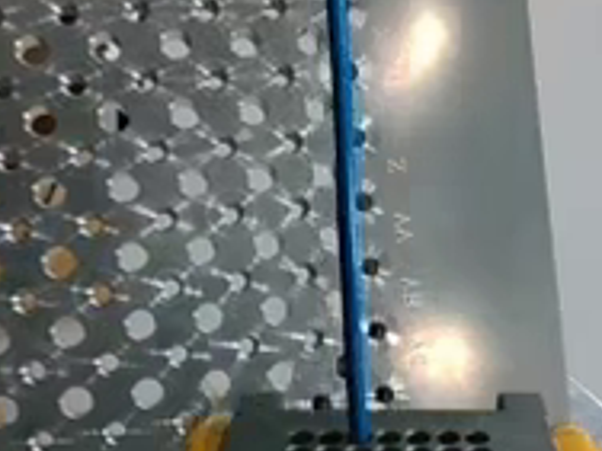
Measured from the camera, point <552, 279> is 0.305 meters away.
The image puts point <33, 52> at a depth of 0.287 meters.
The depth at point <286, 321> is 0.290 meters.
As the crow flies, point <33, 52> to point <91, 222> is 0.050 meters.
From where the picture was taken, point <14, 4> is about 0.286 meters away.
